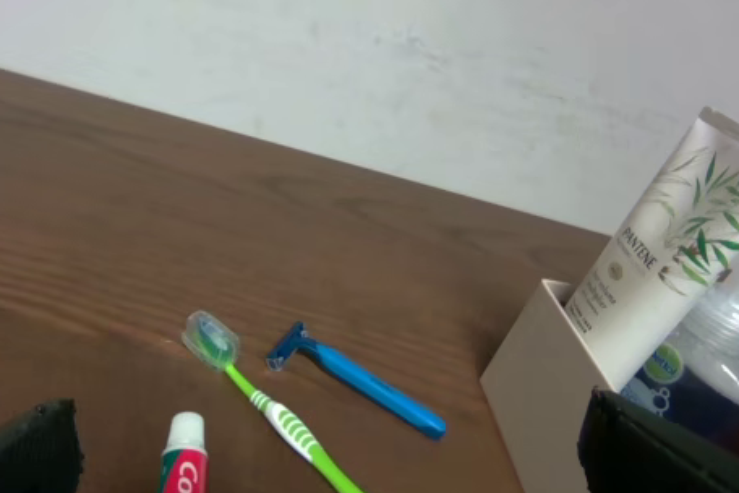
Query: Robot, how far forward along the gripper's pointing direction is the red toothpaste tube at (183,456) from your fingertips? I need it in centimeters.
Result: 10.0 cm
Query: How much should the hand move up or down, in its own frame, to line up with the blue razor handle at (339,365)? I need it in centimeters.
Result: 14.3 cm down
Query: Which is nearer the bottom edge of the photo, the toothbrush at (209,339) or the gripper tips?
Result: The gripper tips
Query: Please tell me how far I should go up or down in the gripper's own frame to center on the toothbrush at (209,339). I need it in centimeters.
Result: 12.1 cm down
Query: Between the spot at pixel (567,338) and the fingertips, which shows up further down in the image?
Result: The fingertips
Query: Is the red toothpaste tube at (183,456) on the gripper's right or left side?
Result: Left
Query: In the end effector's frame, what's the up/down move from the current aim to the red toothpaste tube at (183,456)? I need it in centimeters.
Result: 12.3 cm down
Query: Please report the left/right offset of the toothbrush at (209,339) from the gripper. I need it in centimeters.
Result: 6.6 cm to the left
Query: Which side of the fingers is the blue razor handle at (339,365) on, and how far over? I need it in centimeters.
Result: 1.2 cm to the right
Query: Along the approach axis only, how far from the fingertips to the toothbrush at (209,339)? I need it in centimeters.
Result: 18.5 cm
